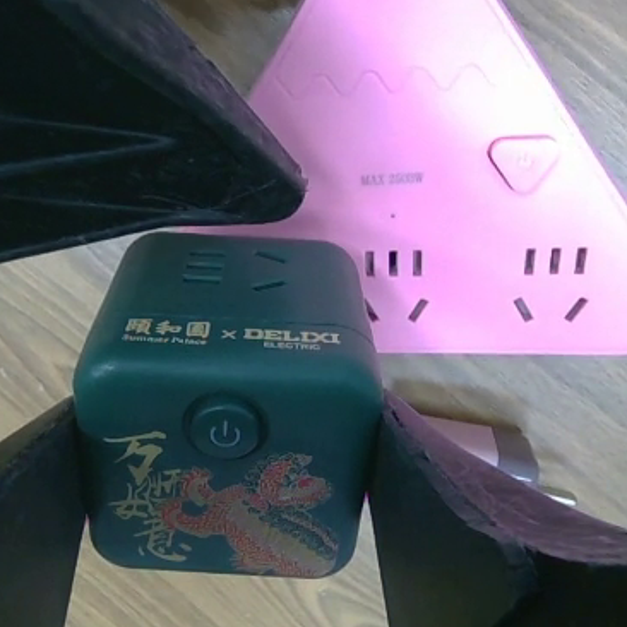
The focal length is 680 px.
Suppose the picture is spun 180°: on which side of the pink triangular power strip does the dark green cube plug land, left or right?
right
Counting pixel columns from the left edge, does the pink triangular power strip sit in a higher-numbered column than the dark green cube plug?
yes
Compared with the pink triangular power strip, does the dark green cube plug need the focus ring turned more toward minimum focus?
yes
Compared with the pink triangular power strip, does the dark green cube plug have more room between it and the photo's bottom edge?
no
